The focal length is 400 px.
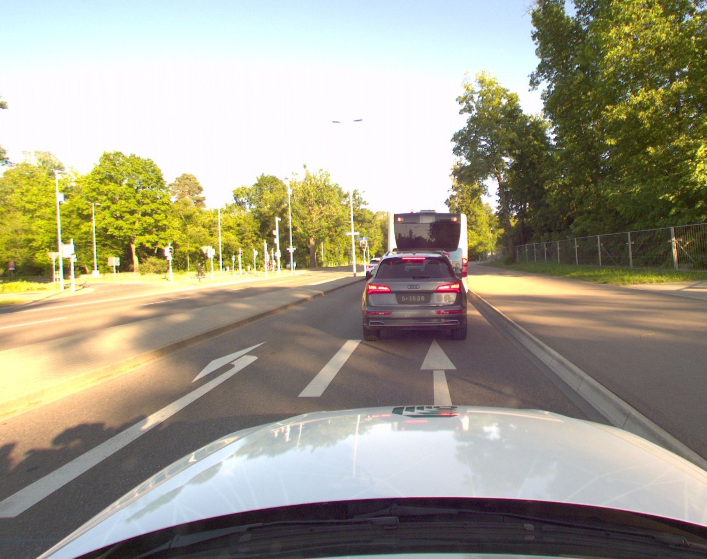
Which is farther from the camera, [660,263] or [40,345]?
[660,263]

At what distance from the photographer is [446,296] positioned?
657 centimetres

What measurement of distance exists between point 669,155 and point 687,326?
609 inches

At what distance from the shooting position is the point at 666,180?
53.5 ft

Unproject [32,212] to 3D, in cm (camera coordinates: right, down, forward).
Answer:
(-5364, -1174, 7808)

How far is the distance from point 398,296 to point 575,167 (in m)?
25.8

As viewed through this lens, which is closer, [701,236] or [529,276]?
[701,236]

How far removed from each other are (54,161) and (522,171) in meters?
79.8

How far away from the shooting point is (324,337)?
7910 mm

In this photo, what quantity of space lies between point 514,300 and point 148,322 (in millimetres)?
9170

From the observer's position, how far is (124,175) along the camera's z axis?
72.3 metres

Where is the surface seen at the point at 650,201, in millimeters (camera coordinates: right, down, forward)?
(13583, -3464, 16096)

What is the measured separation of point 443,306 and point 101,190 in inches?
3056

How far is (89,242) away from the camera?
75464 mm

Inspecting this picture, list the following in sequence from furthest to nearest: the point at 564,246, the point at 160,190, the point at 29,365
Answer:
the point at 160,190 > the point at 564,246 > the point at 29,365

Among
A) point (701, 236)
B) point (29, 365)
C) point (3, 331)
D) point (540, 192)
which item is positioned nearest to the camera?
point (29, 365)

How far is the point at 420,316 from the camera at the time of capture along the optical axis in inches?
258

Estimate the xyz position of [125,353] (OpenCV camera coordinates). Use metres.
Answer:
(-3.37, 1.08, 6.83)

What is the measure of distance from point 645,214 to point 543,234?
2009 centimetres

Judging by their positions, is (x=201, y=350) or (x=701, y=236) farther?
(x=701, y=236)

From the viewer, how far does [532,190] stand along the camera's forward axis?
37.0 meters

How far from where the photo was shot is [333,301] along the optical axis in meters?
14.5

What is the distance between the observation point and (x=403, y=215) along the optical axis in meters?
12.3
